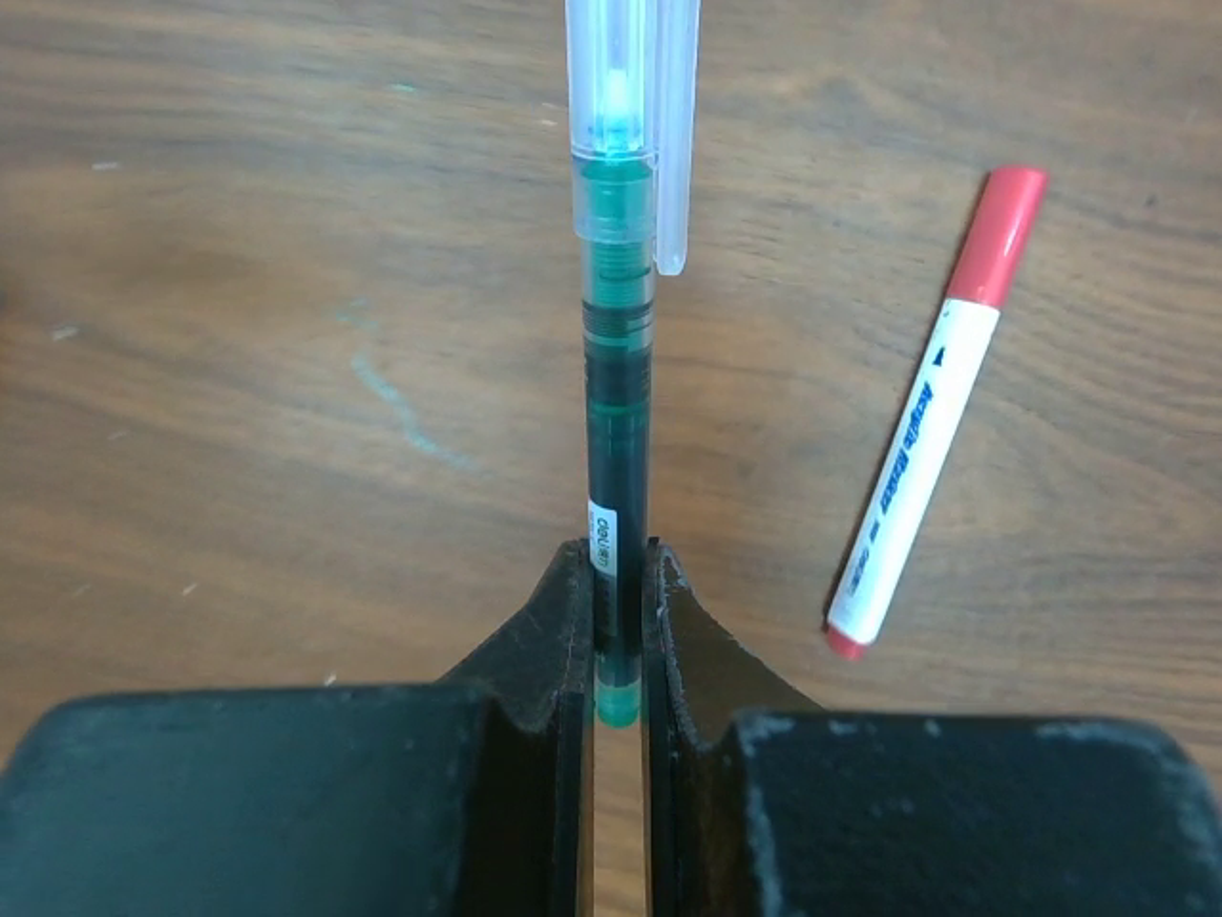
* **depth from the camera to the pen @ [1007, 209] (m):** 0.17
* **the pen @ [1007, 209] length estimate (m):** 0.12
